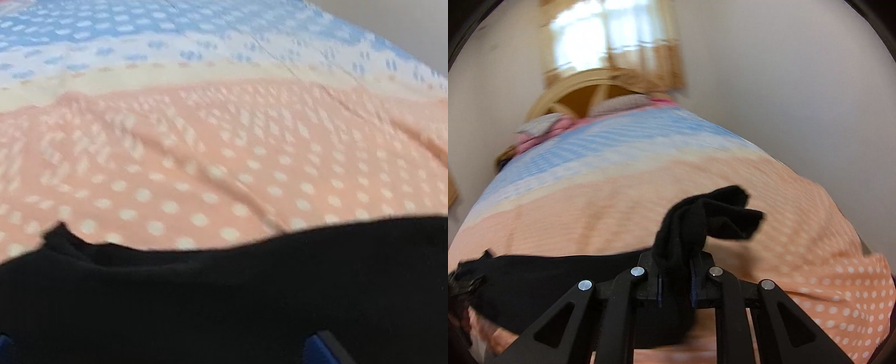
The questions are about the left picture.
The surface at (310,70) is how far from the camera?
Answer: approximately 16.9 inches
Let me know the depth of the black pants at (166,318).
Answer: approximately 4.9 inches
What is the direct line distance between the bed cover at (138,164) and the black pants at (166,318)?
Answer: approximately 5.0 inches
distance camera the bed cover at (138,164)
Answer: approximately 9.0 inches
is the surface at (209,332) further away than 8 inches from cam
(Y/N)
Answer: N
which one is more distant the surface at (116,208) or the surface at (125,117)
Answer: the surface at (125,117)
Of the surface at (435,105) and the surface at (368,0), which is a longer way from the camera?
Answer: the surface at (368,0)
